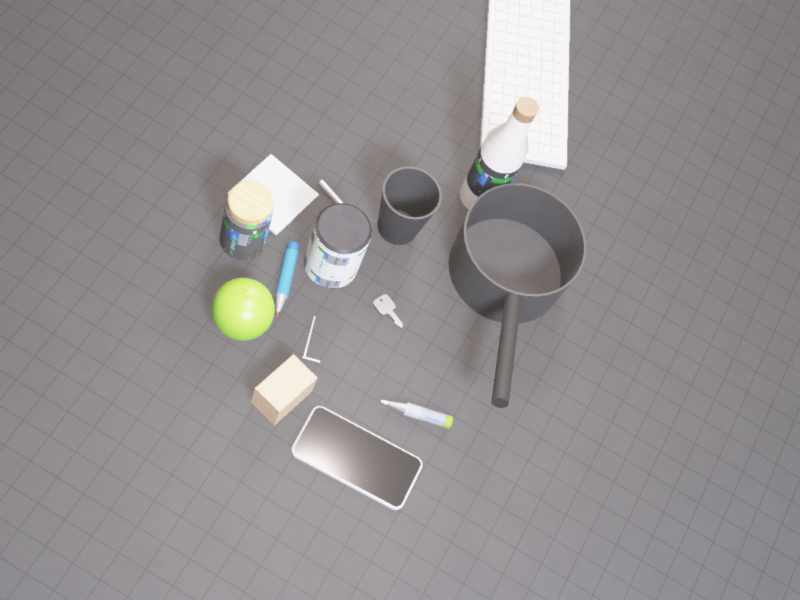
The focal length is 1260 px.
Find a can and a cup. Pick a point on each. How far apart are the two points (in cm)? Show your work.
Can: pixel (337, 245), depth ≈ 160.6 cm
Cup: pixel (408, 200), depth ≈ 174.9 cm
Gap in the image plane ≈ 11.4 cm
Depth gap = 174.9 - 160.6 = 14.3 cm
Distance = sqrt(gap in the image plane^2 + depth gap^2) = sqrt(11.4^2 + 14.3^2) = 18.3 cm
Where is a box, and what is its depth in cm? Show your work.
Location: (283, 389)
Edges: (260, 410), (307, 368)
Size in pixels = sqrt((307 - 260)^2 + (410 - 368)^2) = 63 px
Physical size ≈ 7.9 cm
Distance from the camera = focal length * physical size / size in pixels = 1260 * 7.9 / 63 = 158.0 cm
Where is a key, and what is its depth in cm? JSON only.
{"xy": [387, 308], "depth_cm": 170.2}
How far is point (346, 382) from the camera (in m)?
1.648
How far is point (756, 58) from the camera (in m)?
2.035
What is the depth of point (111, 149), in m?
1.721
